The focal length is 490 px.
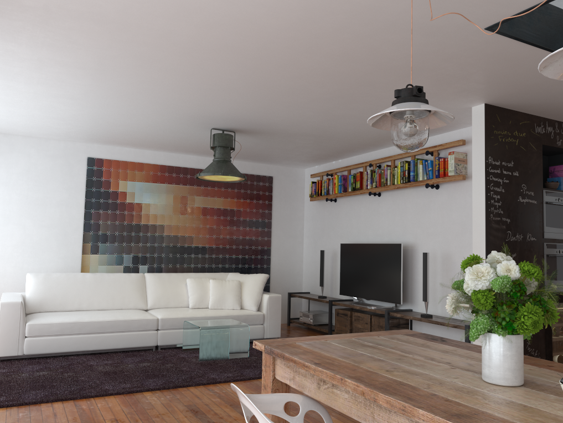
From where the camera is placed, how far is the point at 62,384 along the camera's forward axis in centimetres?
401

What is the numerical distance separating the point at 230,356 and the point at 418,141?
368 centimetres

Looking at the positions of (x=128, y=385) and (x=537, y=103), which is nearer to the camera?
(x=128, y=385)

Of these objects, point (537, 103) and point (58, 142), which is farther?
point (58, 142)

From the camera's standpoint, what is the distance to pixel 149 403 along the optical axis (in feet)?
12.0

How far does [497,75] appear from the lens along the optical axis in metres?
3.67

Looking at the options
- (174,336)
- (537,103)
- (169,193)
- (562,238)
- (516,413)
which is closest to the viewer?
(516,413)

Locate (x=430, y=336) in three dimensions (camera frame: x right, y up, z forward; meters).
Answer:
(0.78, -0.65, 2.55)

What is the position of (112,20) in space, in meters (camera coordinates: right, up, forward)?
(-1.01, 1.14, 2.94)

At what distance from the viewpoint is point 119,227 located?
21.8 feet

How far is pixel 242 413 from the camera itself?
11.4 feet

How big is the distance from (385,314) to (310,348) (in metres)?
3.64

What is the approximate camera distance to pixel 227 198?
24.4 feet

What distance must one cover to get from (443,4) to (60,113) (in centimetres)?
400

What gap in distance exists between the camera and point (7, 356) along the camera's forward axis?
4744 mm

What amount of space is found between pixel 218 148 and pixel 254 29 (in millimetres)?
2560

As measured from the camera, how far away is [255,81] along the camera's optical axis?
396 cm

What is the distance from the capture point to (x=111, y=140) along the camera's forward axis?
632 centimetres

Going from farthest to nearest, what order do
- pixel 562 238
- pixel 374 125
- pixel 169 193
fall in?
pixel 169 193
pixel 562 238
pixel 374 125

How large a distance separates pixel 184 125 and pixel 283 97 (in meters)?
1.52

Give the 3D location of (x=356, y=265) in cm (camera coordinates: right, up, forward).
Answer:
(99, -70, 643)

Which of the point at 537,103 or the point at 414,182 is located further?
the point at 414,182

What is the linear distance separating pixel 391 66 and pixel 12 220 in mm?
4967
